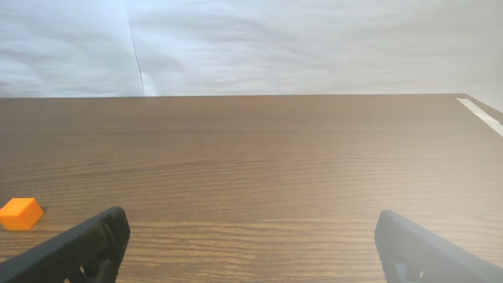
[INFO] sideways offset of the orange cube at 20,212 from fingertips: Left 26.5 centimeters
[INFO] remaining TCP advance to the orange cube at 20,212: 14.1 centimeters
